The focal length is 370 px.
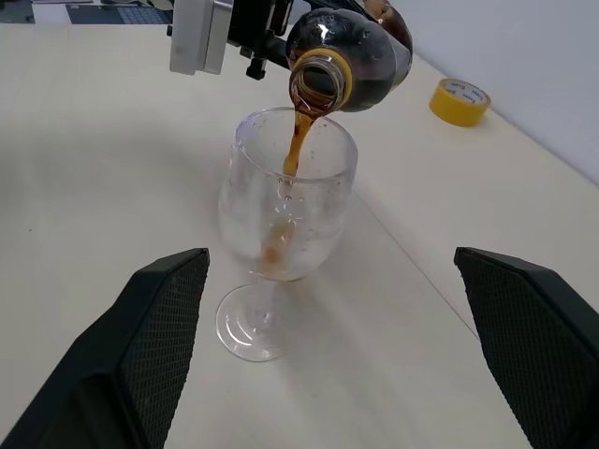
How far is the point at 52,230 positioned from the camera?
0.314 meters

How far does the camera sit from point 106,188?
1.165 feet

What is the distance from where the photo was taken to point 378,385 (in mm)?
279

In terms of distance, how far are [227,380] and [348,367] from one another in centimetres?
9.2

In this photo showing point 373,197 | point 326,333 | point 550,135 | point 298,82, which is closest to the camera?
point 298,82

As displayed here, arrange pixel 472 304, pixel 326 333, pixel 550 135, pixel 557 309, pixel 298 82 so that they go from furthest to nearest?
1. pixel 550 135
2. pixel 326 333
3. pixel 298 82
4. pixel 472 304
5. pixel 557 309

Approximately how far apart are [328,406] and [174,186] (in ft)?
0.810

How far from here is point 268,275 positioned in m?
0.207

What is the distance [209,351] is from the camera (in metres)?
0.271

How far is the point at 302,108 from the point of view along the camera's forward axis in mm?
183

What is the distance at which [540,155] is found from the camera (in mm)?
574

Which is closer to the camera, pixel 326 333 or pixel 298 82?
pixel 298 82

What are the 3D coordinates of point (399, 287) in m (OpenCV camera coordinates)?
(0.098, 0.058, 0.345)

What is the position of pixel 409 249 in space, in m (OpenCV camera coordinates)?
(0.118, 0.025, 0.380)

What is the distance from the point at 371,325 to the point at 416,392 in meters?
0.060

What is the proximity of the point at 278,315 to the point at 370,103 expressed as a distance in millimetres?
182

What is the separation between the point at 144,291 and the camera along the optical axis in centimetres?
7.1

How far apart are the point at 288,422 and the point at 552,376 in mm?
218

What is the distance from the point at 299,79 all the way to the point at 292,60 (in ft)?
0.060

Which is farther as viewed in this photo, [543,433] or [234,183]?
[234,183]

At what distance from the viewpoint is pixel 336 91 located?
0.170m

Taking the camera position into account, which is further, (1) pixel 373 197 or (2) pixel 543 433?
(1) pixel 373 197

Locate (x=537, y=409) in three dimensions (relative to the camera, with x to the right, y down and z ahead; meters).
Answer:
(0.046, 0.035, 0.069)
